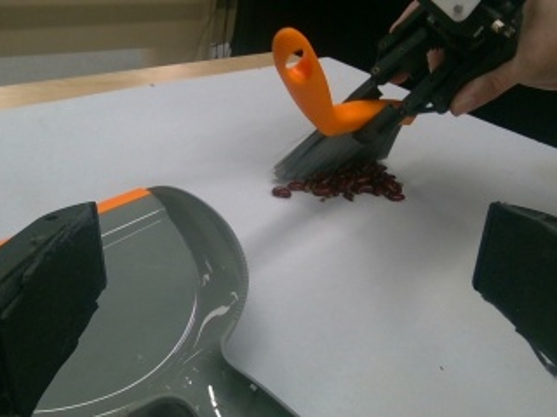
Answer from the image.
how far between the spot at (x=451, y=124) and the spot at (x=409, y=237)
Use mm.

~325mm

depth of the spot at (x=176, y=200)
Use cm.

Around 26cm.

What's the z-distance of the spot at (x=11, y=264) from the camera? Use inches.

2in or so.

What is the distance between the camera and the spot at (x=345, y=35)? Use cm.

That's 117cm.

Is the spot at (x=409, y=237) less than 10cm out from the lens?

no

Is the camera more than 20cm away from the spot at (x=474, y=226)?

yes

